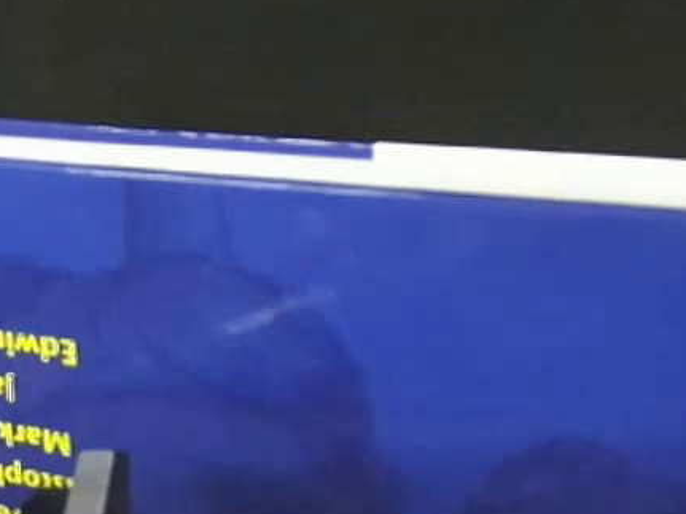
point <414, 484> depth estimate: 16.8 cm
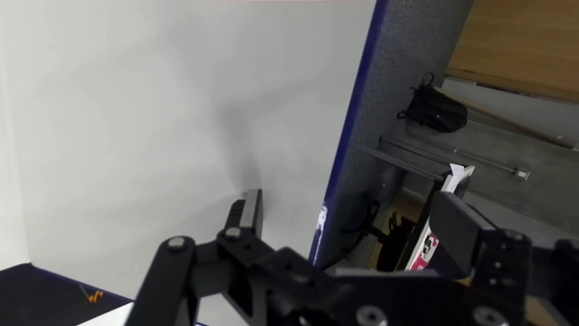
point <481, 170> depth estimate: 284.6 cm
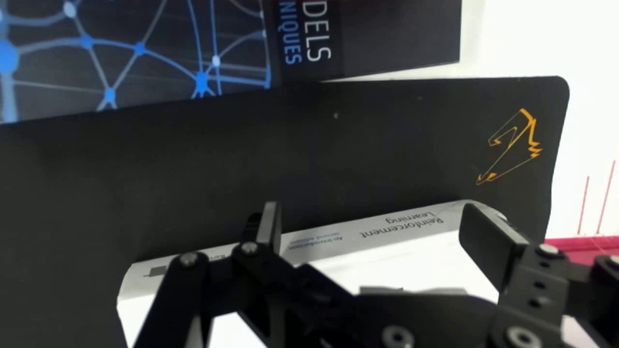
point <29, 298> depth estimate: 18.4 cm
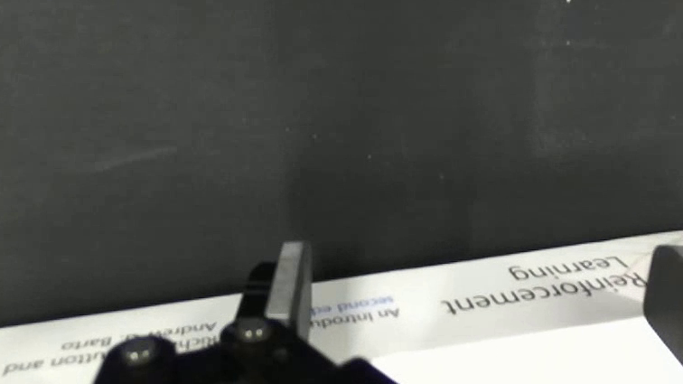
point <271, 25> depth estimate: 15.1 cm
